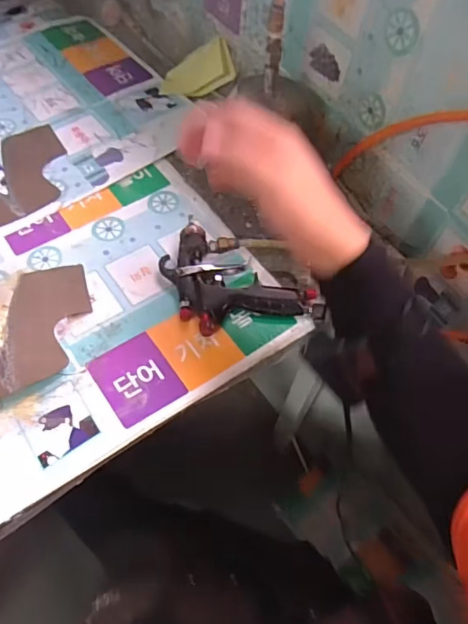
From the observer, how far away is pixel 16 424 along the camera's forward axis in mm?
428

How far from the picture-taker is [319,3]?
520 millimetres

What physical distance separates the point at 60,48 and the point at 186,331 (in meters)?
0.563

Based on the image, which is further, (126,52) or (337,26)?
(126,52)

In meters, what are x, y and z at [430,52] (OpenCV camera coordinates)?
(0.178, -0.235, 0.446)

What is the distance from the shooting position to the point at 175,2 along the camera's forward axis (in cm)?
73.2

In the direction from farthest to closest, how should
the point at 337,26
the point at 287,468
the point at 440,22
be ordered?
the point at 287,468 > the point at 337,26 > the point at 440,22

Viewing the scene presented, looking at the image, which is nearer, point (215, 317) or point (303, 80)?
point (215, 317)

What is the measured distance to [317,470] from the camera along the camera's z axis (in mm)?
1072

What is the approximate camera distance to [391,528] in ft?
3.070

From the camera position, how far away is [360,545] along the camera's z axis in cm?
99.2

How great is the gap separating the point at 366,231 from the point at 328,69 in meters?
0.299

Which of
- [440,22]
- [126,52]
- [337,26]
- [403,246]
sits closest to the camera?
[440,22]

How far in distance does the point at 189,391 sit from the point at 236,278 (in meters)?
0.147

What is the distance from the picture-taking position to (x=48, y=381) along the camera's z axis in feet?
1.476

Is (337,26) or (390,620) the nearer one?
(390,620)

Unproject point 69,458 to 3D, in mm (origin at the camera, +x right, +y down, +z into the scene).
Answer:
(-150, 135, 416)

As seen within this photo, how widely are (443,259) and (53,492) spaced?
1.537ft

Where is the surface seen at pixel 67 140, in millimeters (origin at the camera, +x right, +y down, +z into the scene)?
(-227, -231, 644)

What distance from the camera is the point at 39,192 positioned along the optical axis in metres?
0.592

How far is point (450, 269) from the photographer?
0.529 meters

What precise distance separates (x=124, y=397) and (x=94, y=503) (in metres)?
0.573

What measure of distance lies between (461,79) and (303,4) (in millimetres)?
212
